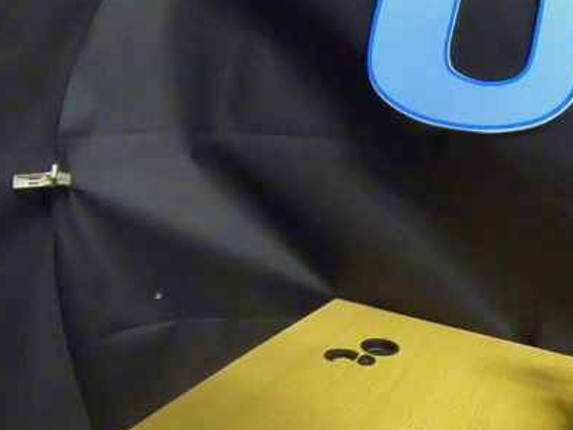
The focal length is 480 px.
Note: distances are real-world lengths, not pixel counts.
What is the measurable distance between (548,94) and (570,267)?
279 mm

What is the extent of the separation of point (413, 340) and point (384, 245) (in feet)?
0.550

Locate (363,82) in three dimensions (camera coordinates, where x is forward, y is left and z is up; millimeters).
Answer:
(616, -88, 207)

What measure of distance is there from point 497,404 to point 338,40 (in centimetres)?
58.9

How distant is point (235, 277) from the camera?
0.756 metres

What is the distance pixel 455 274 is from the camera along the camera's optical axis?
0.657 meters

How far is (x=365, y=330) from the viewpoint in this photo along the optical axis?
67.1 centimetres

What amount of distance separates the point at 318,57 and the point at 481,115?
0.249 m

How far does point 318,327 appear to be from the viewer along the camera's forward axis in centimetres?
68.0

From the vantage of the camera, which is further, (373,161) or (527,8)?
(373,161)

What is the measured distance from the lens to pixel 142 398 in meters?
0.724

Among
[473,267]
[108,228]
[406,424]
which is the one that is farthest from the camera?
[108,228]

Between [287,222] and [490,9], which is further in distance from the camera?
[287,222]

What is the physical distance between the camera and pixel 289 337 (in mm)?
641

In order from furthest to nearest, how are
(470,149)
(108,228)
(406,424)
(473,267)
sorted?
1. (108,228)
2. (473,267)
3. (470,149)
4. (406,424)

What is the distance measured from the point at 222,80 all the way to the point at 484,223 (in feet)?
1.539

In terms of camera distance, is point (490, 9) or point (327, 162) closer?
point (490, 9)

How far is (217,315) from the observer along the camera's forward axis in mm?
772

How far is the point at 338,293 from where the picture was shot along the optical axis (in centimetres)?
76.5

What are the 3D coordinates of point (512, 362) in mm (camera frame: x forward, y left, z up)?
(572, -317, -234)

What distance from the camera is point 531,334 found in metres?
0.615

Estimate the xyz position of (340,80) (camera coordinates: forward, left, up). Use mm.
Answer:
(634, -59, 213)

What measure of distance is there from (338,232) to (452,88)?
29.2 centimetres
